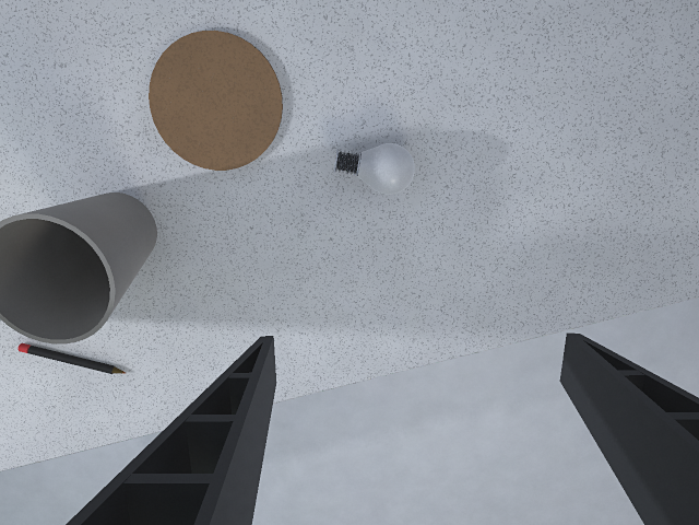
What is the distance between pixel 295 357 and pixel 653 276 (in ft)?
0.941

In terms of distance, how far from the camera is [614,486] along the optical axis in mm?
1360

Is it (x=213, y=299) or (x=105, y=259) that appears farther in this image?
(x=213, y=299)

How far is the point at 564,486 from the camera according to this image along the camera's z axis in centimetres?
136.3

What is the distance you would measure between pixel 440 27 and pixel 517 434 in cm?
116.5

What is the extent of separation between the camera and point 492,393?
1.271 m

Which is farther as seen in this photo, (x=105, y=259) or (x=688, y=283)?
(x=688, y=283)

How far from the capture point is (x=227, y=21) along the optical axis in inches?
14.00

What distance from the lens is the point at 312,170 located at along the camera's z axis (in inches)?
15.36

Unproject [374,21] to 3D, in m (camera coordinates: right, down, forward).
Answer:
(0.016, -0.160, 0.355)

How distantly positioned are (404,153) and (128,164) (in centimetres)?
20.3

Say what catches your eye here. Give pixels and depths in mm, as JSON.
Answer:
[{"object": "bulb", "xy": [380, 167], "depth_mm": 356}, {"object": "coaster", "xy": [215, 100], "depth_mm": 370}, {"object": "pen", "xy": [69, 359], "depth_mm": 442}, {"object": "cup", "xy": [62, 268], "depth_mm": 373}]

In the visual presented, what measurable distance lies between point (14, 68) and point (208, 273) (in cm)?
19.8

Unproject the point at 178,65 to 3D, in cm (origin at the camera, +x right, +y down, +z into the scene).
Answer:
(-11.8, -13.5, 36.2)

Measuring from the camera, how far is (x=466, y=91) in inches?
14.58

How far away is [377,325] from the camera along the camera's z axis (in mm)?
434

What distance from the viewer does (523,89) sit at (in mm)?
369
